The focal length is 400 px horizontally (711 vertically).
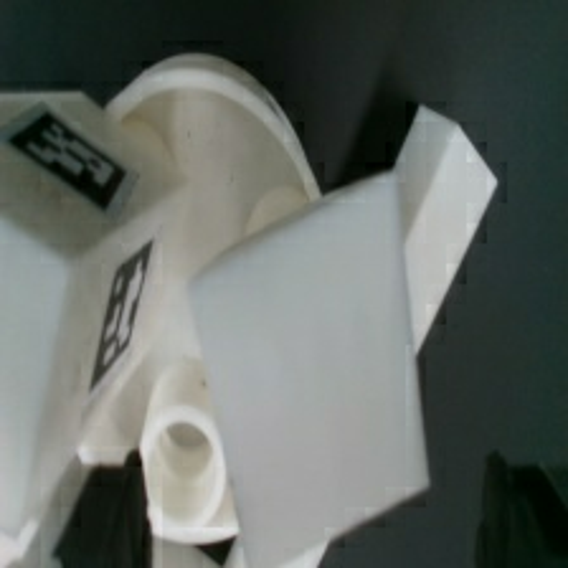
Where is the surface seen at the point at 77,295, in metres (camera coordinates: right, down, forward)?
(-0.039, 0.002, 0.075)

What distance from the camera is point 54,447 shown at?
0.275ft

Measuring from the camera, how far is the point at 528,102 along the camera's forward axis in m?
0.17

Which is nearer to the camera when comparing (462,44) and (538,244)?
(462,44)

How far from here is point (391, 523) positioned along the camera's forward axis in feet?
0.67

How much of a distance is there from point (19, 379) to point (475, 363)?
182 millimetres

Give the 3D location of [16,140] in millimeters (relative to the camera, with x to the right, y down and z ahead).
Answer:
(-57, -16, 84)

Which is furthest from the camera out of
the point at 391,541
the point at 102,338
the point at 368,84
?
the point at 391,541

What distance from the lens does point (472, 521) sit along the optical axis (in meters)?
0.21

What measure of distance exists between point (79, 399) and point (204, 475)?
8.1cm

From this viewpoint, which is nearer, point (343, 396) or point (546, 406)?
point (343, 396)

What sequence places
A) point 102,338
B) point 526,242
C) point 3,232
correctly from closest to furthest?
point 3,232, point 102,338, point 526,242

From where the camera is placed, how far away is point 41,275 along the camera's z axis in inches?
2.72

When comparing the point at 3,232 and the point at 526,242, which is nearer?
the point at 3,232

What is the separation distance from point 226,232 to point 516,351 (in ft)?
0.46

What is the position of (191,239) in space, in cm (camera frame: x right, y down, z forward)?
(-3.7, -0.9, 15.4)

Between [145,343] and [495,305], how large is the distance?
0.500ft

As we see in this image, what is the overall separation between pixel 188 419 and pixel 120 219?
68 millimetres

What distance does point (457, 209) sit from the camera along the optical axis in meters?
0.14

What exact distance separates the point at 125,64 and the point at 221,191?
0.142 feet

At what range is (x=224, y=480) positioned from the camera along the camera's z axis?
0.16m

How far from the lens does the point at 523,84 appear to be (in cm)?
16.7

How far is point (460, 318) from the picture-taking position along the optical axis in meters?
0.18
